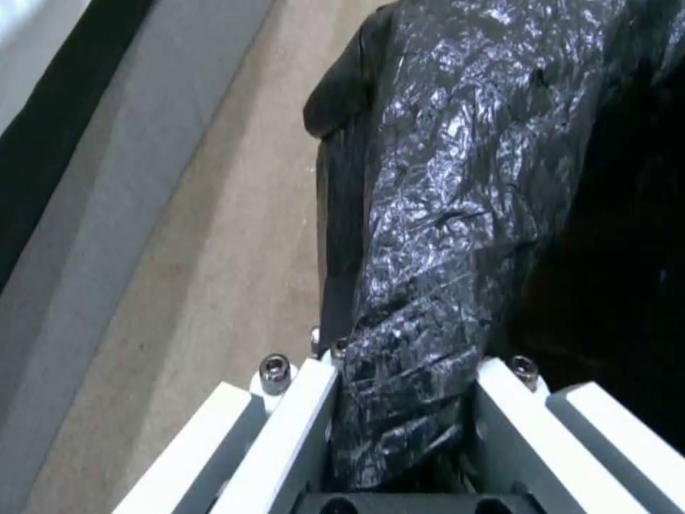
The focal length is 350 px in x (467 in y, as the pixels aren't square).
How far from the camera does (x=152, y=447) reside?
0.427 metres

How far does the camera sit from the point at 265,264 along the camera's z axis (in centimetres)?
49.4

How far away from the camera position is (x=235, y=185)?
1.803 feet

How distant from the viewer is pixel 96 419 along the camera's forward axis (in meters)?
0.446

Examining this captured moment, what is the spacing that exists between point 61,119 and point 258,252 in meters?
0.249

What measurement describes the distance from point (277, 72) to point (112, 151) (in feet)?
0.980

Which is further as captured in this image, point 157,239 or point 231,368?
point 157,239

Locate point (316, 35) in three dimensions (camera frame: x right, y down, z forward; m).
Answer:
(-0.049, -0.306, 0.646)

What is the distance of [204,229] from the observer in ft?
1.734

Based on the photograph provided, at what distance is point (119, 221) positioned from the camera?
464 mm

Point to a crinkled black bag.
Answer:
(442, 215)

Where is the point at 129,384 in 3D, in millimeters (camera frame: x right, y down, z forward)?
(-279, 126, 456)

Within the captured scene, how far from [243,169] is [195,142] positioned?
0.300 feet

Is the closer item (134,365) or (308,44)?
(134,365)

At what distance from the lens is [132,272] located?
511 millimetres

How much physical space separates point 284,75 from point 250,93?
6.4 centimetres

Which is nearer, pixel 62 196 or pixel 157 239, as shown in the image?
pixel 62 196

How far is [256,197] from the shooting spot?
53.7 cm
